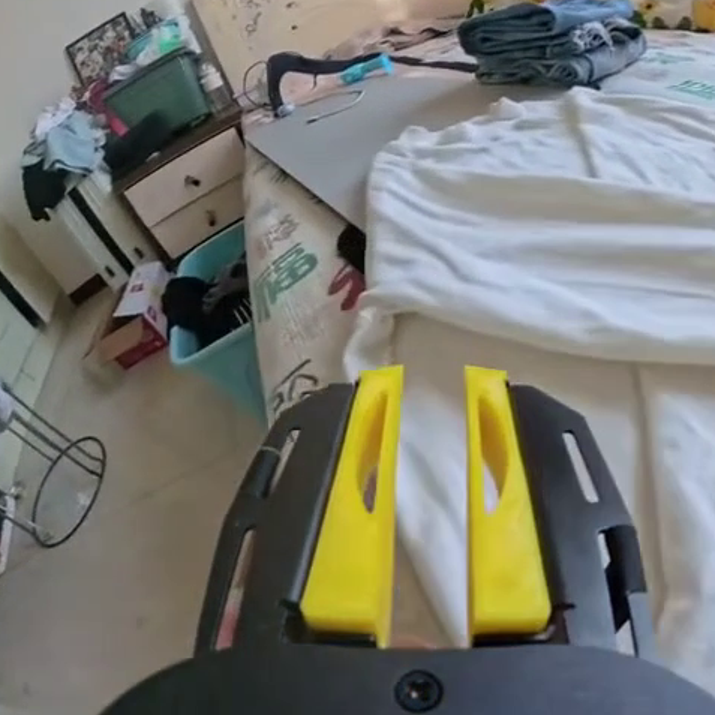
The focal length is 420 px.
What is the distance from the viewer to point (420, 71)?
0.940 metres

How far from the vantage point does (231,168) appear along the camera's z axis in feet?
4.659

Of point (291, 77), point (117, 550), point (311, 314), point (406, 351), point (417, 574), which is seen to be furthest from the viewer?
point (291, 77)

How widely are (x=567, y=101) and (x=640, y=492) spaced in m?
0.497

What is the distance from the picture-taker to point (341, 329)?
31.1 cm

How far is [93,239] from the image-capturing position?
1.475 metres

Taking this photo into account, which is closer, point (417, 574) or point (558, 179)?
point (417, 574)

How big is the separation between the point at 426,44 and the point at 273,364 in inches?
60.15

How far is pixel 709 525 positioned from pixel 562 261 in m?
0.193

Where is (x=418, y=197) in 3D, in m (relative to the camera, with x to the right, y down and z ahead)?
(0.057, -0.158, 0.394)

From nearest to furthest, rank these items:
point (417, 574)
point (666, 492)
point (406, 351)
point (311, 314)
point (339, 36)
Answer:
point (666, 492)
point (417, 574)
point (406, 351)
point (311, 314)
point (339, 36)

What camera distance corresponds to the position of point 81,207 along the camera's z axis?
138.4cm

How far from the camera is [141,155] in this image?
4.560ft

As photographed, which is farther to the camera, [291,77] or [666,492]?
[291,77]

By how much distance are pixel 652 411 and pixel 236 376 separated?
748 millimetres

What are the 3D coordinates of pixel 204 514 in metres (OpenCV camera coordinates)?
(-0.330, 0.326, 0.832)

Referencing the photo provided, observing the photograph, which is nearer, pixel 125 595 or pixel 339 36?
pixel 125 595

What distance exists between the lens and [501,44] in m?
0.561

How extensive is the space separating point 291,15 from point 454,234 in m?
1.835

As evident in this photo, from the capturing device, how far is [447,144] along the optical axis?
18.01 inches

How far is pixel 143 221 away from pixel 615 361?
5.415 feet

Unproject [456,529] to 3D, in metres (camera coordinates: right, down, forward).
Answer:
(0.042, 0.076, 0.172)

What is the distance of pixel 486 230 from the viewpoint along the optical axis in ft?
1.046
